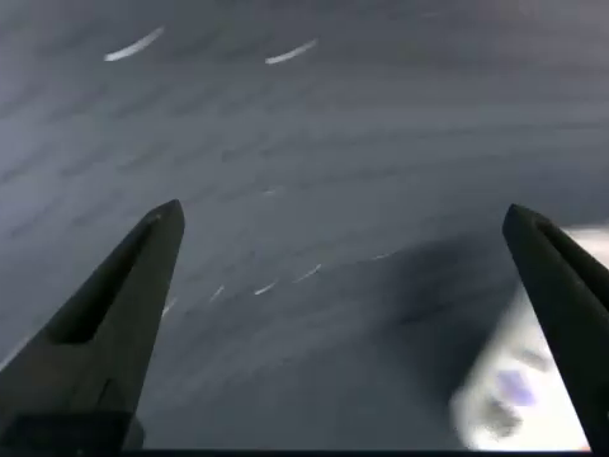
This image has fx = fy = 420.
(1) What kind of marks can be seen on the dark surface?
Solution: It has scattered short, pale streaks, along with faint blurred lines.
(2) I need the actual distance from the blurred white pack at pixel column 506, row 380 to pixel column 385, row 102, not the on-screen one. Measure in meters. No need to be exact.
Solution: 0.20
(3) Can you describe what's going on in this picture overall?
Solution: Two dark gripper fingers reach in from the left and right over a dark grey surface. A blurry, mostly white object with a purplish patch sits at the lower right, partly behind the right finger. The view looks smeared, as if the camera was moving.
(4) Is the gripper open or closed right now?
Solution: It's open.
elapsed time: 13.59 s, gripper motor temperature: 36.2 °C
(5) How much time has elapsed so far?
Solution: 13.59 s
(6) Going by depth from the camera, is pixel column 419, row 24 the nearer one relative to pixel column 258, row 52?
Solution: nope
(7) Which is closest to the camera between the blurred white pack at pixel column 506, row 380 and pixel column 12, row 60?
Solution: pixel column 12, row 60
